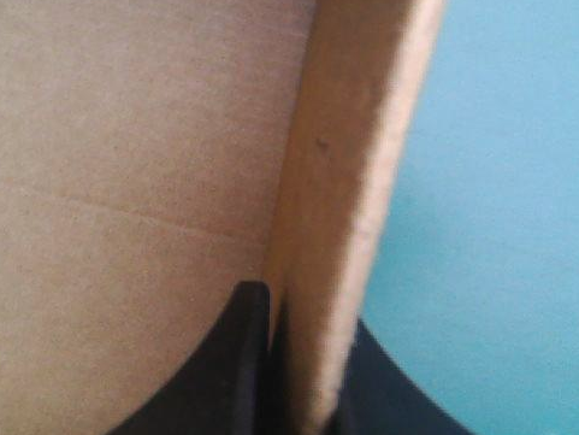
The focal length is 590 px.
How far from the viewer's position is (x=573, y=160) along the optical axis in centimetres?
17.9

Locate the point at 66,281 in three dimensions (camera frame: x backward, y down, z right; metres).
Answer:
(-0.172, 0.018, -0.063)

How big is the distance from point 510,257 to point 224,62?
10.4cm

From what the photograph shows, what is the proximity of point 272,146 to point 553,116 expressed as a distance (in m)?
0.084

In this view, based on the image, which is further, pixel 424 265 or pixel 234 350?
pixel 424 265

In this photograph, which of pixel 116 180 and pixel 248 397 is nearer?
pixel 248 397

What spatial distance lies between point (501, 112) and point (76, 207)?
0.126 metres

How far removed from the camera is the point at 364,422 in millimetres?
75

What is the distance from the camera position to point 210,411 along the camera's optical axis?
0.249ft

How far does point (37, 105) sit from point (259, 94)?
6.1cm

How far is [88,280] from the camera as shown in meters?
0.172

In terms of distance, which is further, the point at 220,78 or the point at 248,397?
the point at 220,78

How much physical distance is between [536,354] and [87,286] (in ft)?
0.448

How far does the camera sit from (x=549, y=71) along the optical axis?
174mm

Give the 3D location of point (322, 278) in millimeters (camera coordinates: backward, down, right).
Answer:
(-86, 9, 5)

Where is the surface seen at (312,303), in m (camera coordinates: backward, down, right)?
(-0.089, 0.013, 0.003)

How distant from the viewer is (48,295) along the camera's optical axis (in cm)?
17.2

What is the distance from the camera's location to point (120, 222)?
6.63 inches

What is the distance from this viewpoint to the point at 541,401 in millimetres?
192

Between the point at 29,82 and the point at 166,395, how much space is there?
113mm

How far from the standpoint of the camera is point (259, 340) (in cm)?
9.6
